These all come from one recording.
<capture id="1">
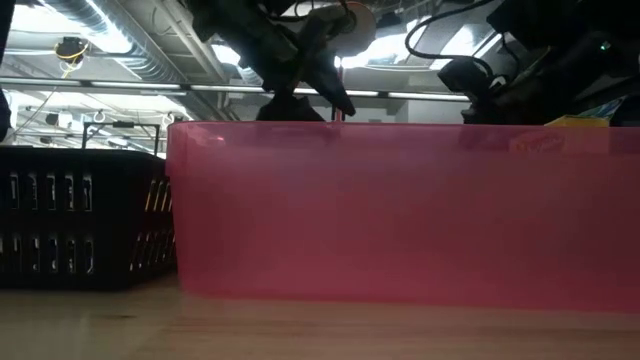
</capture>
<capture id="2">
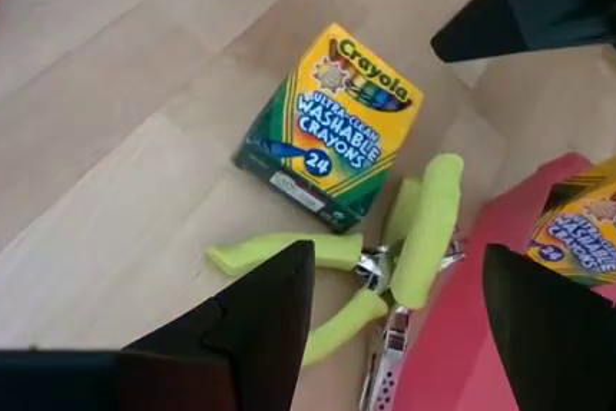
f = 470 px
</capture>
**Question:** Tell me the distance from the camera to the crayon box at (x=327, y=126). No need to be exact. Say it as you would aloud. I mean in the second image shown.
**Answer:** twenty-five centimetres

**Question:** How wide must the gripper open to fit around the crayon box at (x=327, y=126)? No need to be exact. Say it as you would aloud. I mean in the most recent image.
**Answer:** seven centimetres

